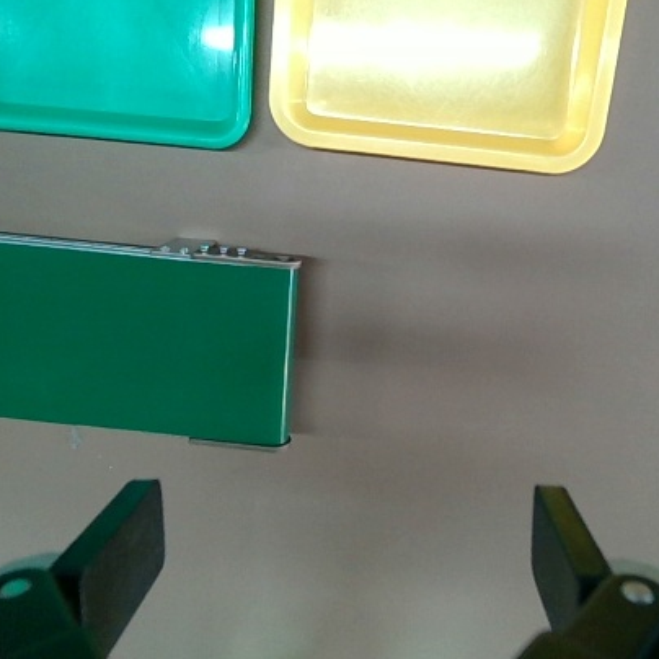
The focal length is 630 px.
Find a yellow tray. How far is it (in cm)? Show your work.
Position in the image: (431, 147)
Edge pixels: (274, 6), (621, 26)
Span in pixels = sqrt((621 - 274)^2 + (26 - 6)^2) = 348 px
Real span ≈ 26.8 cm
Distance from the camera = focal length * real span / span in pixels = 630 * 26.8 / 348 = 48.5 cm
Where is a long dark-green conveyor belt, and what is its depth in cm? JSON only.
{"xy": [80, 340], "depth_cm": 50.2}
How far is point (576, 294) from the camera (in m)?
0.552
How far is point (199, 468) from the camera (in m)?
0.603
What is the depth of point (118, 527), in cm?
12.6
